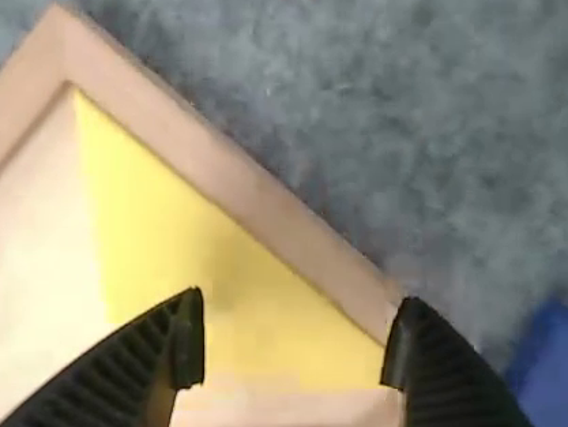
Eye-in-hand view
Input: Say how far point (376, 63) is from the yellow triangle seen at (164, 253). No need to be exact.
Output: 0.06 m
Input: What's the camera's distance to point (267, 138)? No need to be exact.
Output: 0.12 m
Input: If I'm looking through this camera, how far away is point (376, 63)? No need to be exact.
Output: 0.12 m
Input: What's the z-distance of the yellow triangle seen at (164, 253) from the camera? No need to be exact.
Output: 0.12 m
Input: how far between point (270, 351) and point (316, 172)
No need to be exact.
Output: 0.04 m
Input: Determine the distance from point (176, 79) to point (267, 138). No need to be exact.
Output: 0.02 m
Input: Need depth of point (345, 276) from the camera. No need to be exact.
Output: 0.13 m
Input: What depth would a depth sensor at the camera report for point (176, 79)? No need to be exact.
Output: 0.12 m
